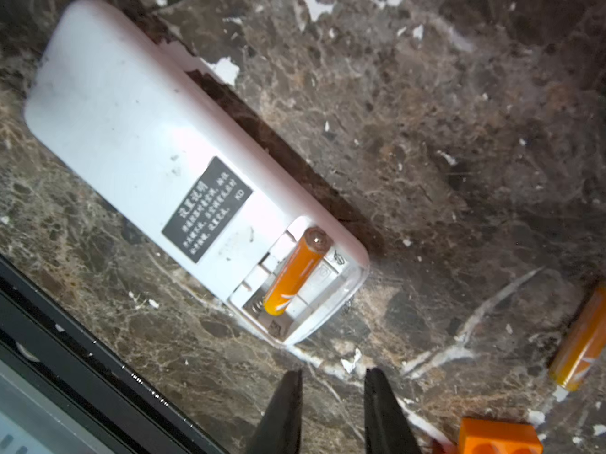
Suppose the gripper doesn't move. Would the remote control need to move left to come in line with it?
nope

Along the horizontal axis of the image, is the loose battery at (589,337) left or right of the bay battery at (296,275)?
right

left or right: which way does the orange brick at (499,449) go to reach the remote control?
left

Along the gripper's pointing axis, does a displacement of 30 millimeters leave the fingertips short of the plane level with the remote control?
yep

